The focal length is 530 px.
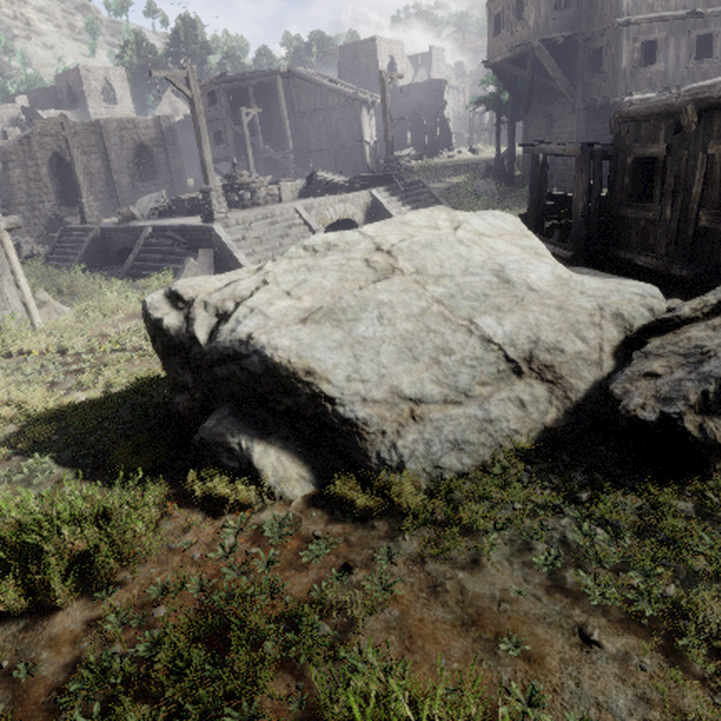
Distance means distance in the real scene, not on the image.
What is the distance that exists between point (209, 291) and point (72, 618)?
12.4 ft

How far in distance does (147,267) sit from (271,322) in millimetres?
13525

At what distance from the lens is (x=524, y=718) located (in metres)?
3.28

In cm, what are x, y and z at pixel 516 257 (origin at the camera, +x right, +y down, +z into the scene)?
(211, -143, 743)

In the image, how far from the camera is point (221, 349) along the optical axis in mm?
5763

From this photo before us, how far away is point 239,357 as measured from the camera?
565cm

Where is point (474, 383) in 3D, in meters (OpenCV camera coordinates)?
(1.23, 0.23, 6.00)

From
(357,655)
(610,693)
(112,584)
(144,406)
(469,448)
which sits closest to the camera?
(610,693)

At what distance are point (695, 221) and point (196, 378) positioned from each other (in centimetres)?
892

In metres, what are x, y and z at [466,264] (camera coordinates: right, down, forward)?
(1.38, -1.29, 7.15)

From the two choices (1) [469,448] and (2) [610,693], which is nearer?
(2) [610,693]

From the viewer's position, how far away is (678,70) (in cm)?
2213

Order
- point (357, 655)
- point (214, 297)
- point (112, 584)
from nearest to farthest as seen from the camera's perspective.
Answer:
1. point (357, 655)
2. point (112, 584)
3. point (214, 297)

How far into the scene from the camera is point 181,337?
20.4 feet

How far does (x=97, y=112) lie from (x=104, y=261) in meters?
49.3

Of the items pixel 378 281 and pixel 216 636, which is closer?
pixel 216 636

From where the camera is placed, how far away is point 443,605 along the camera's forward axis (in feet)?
13.5

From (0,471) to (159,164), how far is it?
4074cm

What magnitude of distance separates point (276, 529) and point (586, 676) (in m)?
2.63

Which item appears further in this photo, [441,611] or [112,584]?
[112,584]

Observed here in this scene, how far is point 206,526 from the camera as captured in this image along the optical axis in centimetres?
513

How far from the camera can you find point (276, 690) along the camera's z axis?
11.7 ft

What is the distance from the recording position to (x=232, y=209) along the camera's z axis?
21051 mm
